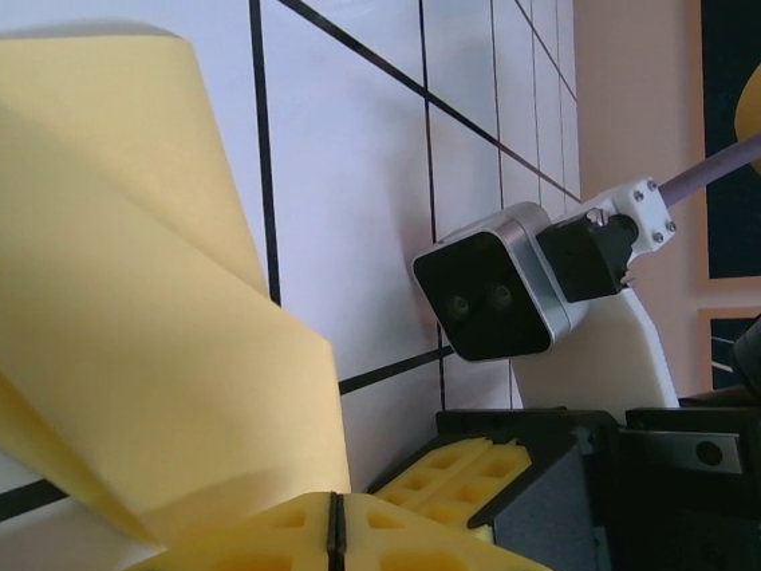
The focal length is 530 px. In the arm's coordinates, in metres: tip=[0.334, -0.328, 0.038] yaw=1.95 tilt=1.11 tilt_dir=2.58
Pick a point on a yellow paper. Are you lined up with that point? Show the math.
Yellow paper: pixel (188, 392)
Going straight down, the gripper lands at: (228, 499)
Gap right in the picture ~ -0.013 m
Gap up in the picture ~ 0.022 m
Picture right, in the arm's axes = (cos(yaw), sin(yaw)) = (cos(1.95), sin(1.95)) = (-0.370, 0.929)
Picture up, in the arm's axes = (-sin(yaw), cos(yaw)) = (-0.929, -0.370)
Move = gap right * picture right + gap up * picture up = -0.013 * (-0.370, 0.929) + 0.022 * (-0.929, -0.370) = (-0.016, -0.020) m
Goal = tip + move = (0.334, -0.328) + (-0.016, -0.020) = (0.318, -0.348) m
Distance to move = sqrt((-0.016)**2 + (-0.020)**2) = 0.026 m
Lined up (within 0.02 m)? 0.026 >= 0.02, so no
